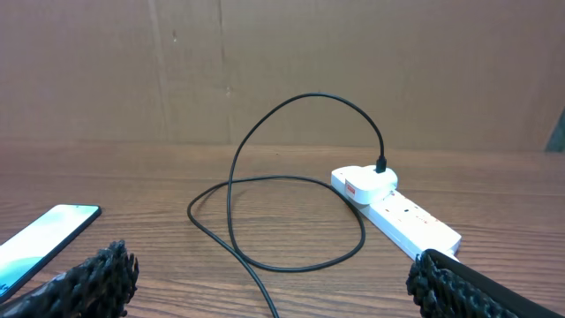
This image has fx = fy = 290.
Question: After rotating the picture a whole turn, is the phone on the right or left of the white plug block at pixel (415, 230)?
Answer: left

Question: Numbering them 1 and 2 from the left in this photo, which gets number 1, the white plug block at pixel (415, 230) or the phone?
Answer: the phone

